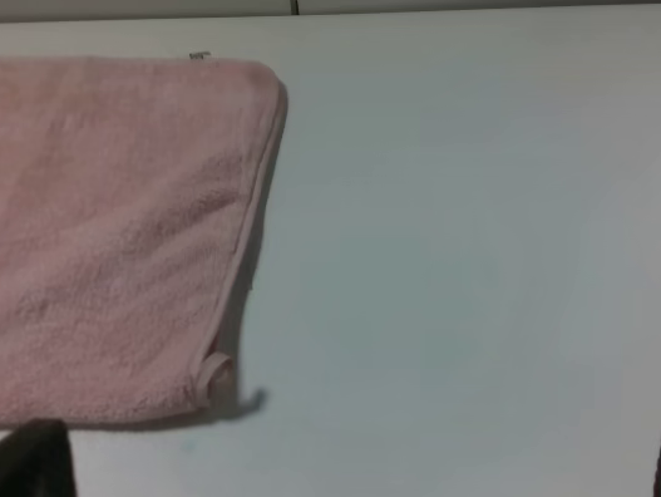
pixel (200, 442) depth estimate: 16.3 in.
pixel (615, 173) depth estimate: 21.2 in.
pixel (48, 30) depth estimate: 27.4 in.
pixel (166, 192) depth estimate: 21.0 in.
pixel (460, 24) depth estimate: 26.3 in.
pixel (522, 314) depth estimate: 18.1 in.
